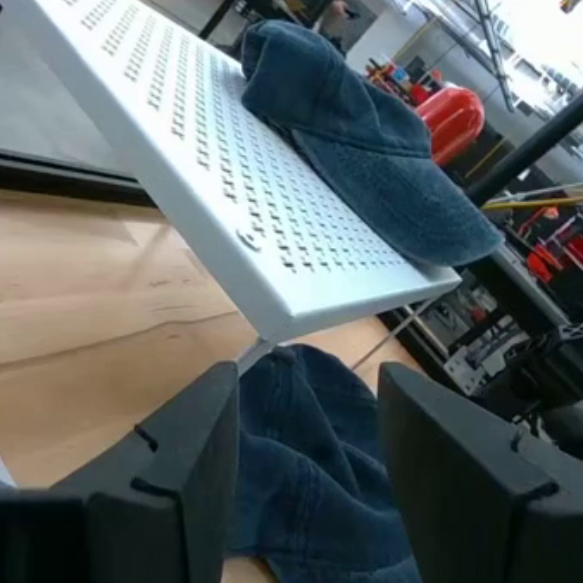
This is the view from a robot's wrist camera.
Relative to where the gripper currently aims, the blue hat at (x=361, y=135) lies 4.8 centimeters right and 2.7 centimeters up.
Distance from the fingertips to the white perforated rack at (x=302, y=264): 8.3 centimeters.
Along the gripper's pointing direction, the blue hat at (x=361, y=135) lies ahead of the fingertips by 23.8 centimeters.
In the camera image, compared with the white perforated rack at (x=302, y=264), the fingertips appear lower.
